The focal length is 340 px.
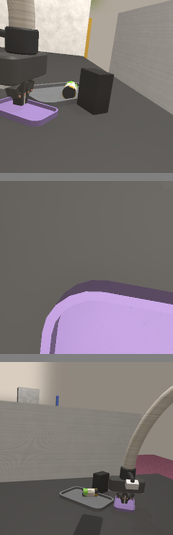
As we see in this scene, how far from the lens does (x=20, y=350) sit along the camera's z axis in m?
0.126

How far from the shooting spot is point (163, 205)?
10.3 cm

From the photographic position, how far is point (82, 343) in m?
0.117

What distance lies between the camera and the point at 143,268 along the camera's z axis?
0.109 metres

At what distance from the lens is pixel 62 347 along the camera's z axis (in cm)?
11.9

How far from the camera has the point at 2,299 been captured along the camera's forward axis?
121mm
